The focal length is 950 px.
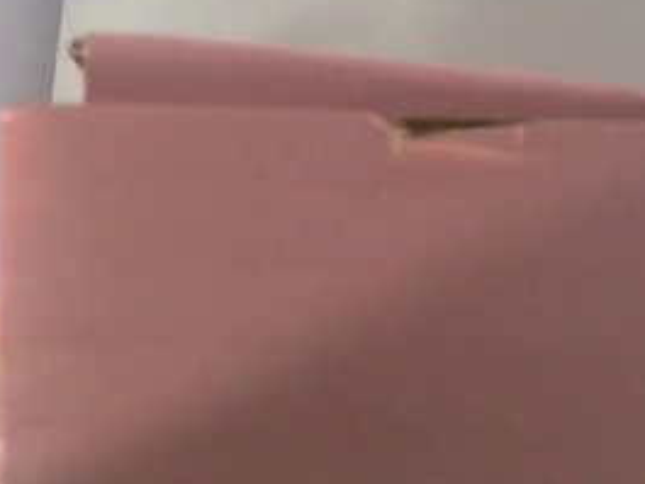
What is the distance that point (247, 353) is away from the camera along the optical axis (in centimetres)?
5.3

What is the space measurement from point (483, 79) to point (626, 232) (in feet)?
0.040

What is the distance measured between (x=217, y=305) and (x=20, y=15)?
28.64 inches

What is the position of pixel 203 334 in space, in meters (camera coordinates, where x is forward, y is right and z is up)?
(0.052, -0.006, -0.005)

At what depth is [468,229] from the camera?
52 mm

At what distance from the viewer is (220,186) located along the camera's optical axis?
0.170 ft

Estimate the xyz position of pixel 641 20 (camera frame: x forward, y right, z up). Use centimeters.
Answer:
(18.0, 6.2, 4.3)

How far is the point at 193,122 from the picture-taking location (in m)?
0.052

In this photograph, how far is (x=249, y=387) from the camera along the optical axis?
53 mm

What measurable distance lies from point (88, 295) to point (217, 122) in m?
0.012

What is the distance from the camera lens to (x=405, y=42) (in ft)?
0.856

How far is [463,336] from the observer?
0.174 ft

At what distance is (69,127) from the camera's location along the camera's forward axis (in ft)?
0.170

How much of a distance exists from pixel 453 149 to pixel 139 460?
0.080 feet

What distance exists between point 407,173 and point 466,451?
16mm

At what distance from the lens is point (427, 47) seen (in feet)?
0.820

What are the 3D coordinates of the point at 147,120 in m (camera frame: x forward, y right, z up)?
(0.052, -0.009, 0.007)
